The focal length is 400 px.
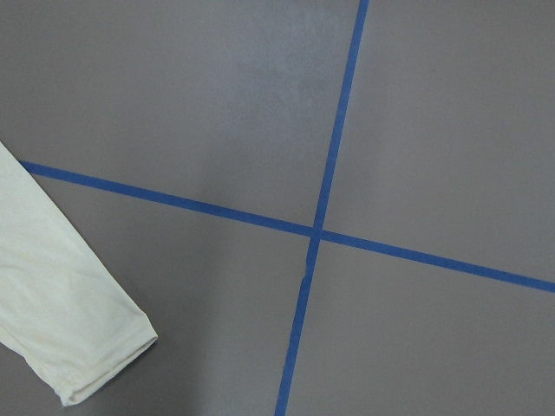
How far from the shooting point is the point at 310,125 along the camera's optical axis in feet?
1.369

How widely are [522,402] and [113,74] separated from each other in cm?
52.5

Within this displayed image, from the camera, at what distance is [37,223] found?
376 mm

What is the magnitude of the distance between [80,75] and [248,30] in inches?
7.00

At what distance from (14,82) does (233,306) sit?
1.013 ft

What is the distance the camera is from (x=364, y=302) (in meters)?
0.395

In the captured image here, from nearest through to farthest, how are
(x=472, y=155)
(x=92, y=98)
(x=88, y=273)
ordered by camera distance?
1. (x=88, y=273)
2. (x=92, y=98)
3. (x=472, y=155)

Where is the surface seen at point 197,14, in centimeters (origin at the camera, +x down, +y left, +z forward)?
(-20.4, 8.6, 42.4)

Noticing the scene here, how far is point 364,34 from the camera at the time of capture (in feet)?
1.440

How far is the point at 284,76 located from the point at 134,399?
0.346m

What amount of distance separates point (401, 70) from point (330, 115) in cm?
9.5

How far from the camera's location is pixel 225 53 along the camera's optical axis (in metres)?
0.420

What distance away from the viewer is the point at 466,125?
1.424 ft

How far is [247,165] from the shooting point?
40.5cm

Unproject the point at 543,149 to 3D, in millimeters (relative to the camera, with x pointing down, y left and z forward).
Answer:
(-63, -290, 439)

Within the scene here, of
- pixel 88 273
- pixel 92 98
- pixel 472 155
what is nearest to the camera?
pixel 88 273

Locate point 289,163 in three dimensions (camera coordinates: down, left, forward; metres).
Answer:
(-0.044, -0.011, 0.409)

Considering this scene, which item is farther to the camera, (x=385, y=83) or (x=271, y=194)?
(x=385, y=83)

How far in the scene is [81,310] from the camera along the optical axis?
370 mm

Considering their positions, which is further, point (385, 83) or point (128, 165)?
point (385, 83)

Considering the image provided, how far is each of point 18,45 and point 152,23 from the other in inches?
5.26

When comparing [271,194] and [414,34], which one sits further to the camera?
[414,34]

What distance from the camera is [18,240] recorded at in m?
0.373
